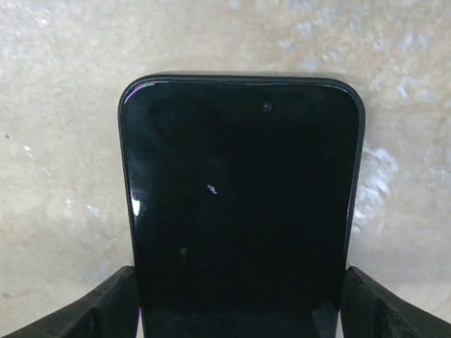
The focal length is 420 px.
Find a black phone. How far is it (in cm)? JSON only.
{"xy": [242, 144], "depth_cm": 12.4}
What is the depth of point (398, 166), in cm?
13.6
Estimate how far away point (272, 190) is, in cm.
13.0
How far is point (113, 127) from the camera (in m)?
0.13
